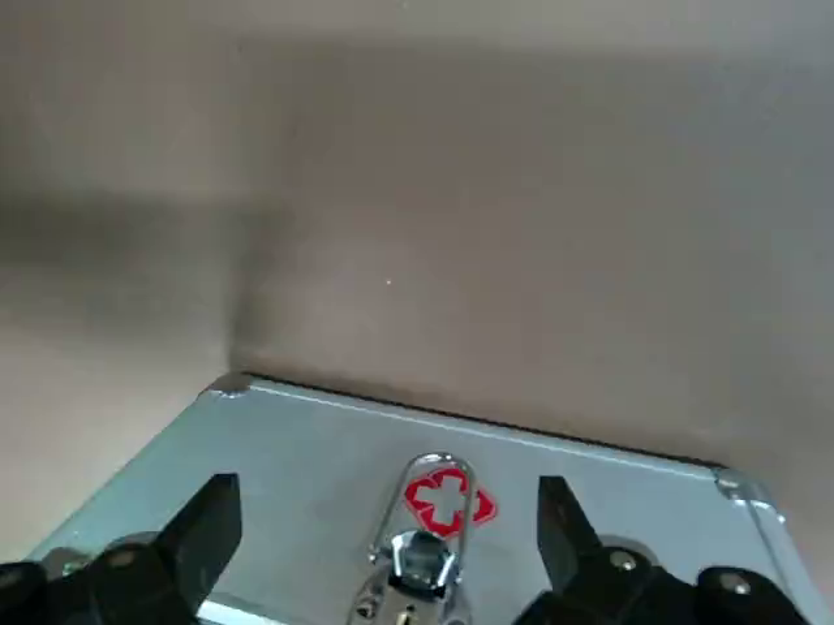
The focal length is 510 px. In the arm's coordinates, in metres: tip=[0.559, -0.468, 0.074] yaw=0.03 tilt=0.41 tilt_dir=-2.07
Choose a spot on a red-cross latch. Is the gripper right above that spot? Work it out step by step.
Red-cross latch: pixel (441, 500)
Spot straight below the gripper: (440, 355)
Offset right in the picture ≈ 0.011 m
Offset up in the picture ≈ -0.026 m
Picture right, in the arm's axes = (cos(yaw), sin(yaw)) = (cos(0.03), sin(0.03)) = (1.000, 0.030)
Picture up, in the arm's axes = (-sin(yaw), cos(yaw)) = (-0.030, 1.000)
Move = offset right × picture right + offset up × picture up = 0.011 × (1.000, 0.030) + (-0.026) × (-0.030, 1.000) = (0.012, -0.026) m
Goal = tip + move = (0.559, -0.468) + (0.012, -0.026) = (0.571, -0.494) m
Length of the move = √(0.012² + (-0.026)²) = 0.029 m
Lined up (within 0.02 m)? 0.029 ≥ 0.02, so no
